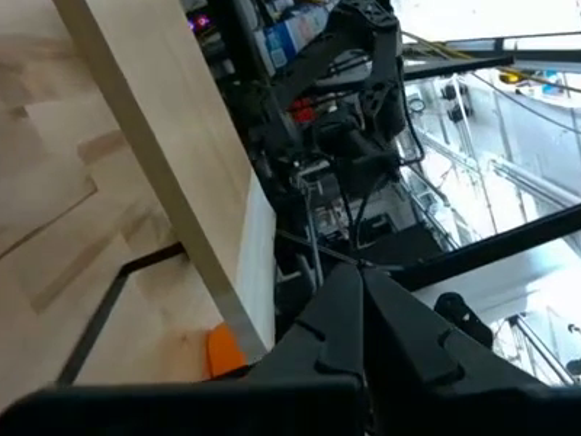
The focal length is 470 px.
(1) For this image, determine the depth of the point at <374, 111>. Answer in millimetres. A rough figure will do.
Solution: approx. 621 mm
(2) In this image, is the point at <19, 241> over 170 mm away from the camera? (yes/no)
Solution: yes
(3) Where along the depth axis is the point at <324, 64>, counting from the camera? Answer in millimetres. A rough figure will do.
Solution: approx. 728 mm
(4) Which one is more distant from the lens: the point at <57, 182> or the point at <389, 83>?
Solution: the point at <389, 83>
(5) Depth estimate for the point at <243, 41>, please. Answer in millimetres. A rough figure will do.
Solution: approx. 973 mm
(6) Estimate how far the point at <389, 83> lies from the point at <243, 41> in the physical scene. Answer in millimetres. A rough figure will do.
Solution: approx. 442 mm
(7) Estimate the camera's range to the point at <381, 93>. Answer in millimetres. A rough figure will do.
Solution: approx. 634 mm
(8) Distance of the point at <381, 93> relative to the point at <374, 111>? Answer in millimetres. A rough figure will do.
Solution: approx. 33 mm
